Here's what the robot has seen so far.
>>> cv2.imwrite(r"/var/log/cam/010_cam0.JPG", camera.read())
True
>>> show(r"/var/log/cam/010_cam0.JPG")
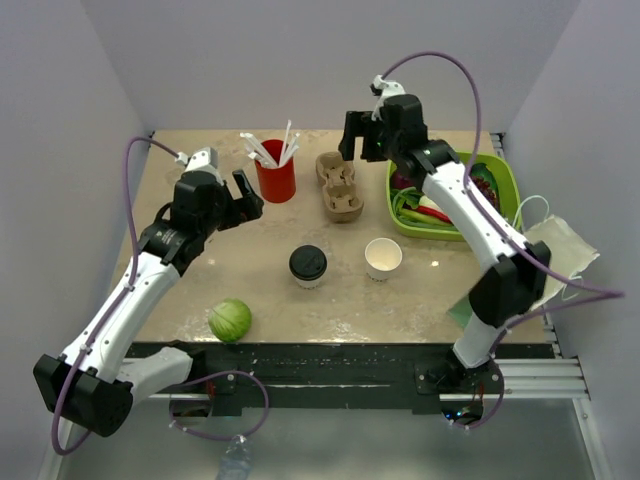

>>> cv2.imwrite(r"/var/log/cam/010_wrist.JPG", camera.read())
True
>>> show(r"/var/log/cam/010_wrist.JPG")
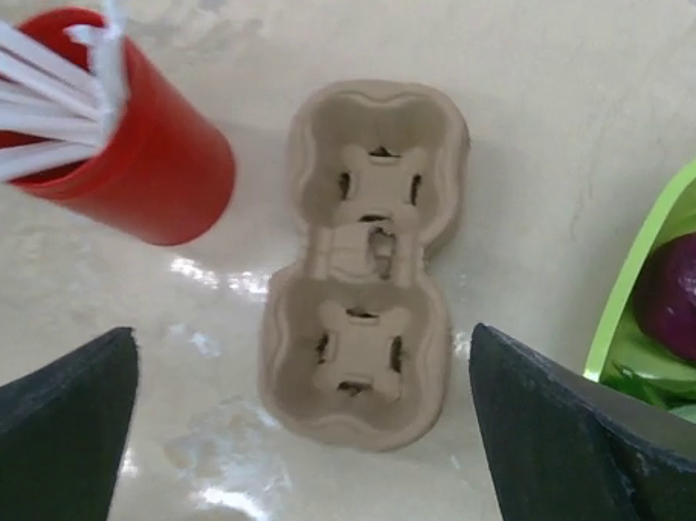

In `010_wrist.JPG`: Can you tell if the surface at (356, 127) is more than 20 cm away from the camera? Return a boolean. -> True
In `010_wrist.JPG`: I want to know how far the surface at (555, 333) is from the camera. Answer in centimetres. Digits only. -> 39.6
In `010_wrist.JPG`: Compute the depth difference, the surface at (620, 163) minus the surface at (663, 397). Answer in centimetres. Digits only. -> 9.0
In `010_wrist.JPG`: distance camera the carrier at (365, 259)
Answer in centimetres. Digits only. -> 33.9
